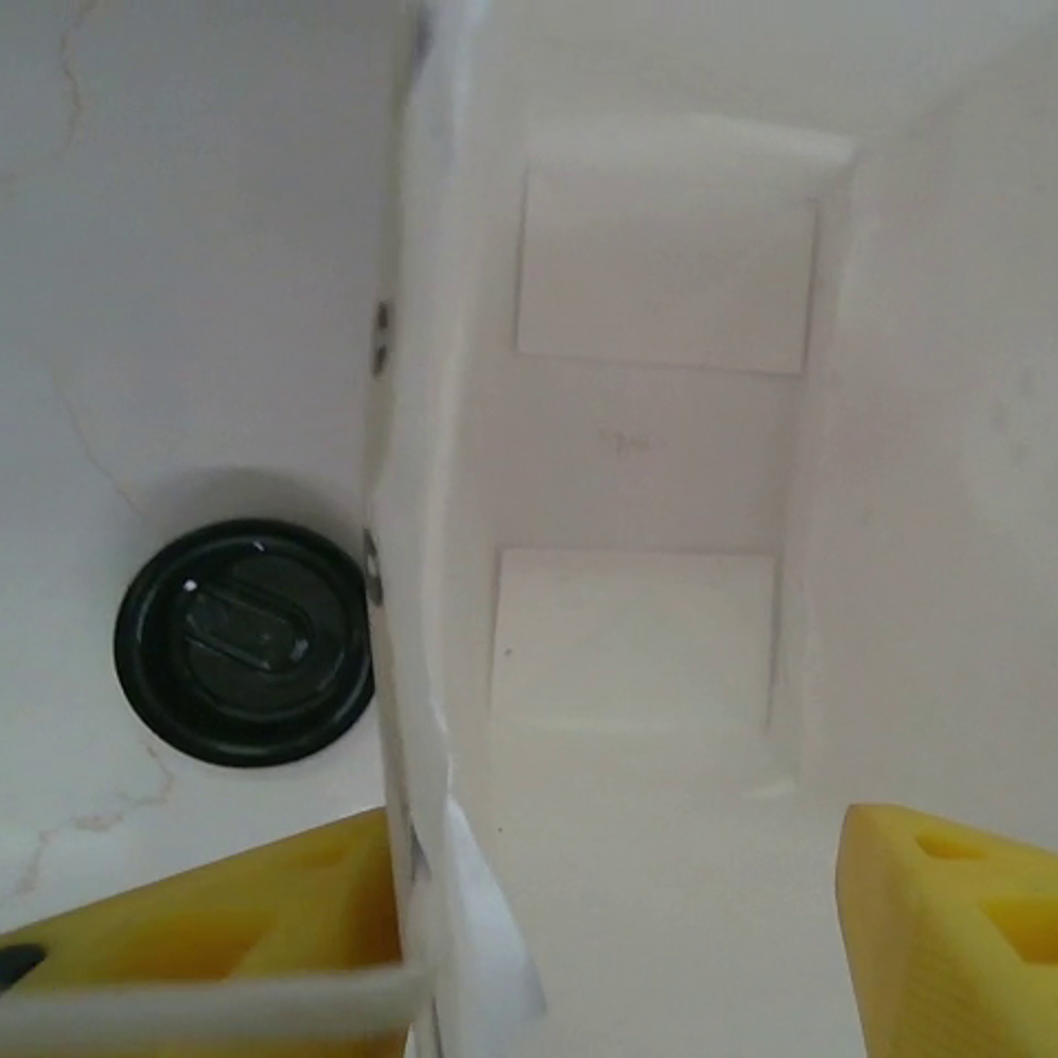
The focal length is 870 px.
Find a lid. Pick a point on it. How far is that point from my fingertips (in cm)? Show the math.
Where the fingertips would meet: at (633, 850), depth ≈ 9.4 cm
Lid: at (243, 660), depth ≈ 31.3 cm
Forward = object depth - fingertip depth = 31.3 - 9.4 = 21.9 cm
Right of the fingertips ≈ -13.8 cm
Down from the fingertips ≈ 1.3 cm
Straight-line distance = sqrt(forward^2 + right^2 + down^2) = sqrt(21.9^2 + (-13.8)^2 + 1.3^2) = 25.9 cm
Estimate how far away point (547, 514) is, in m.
0.232
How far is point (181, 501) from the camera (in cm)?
31.7
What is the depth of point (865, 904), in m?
0.084
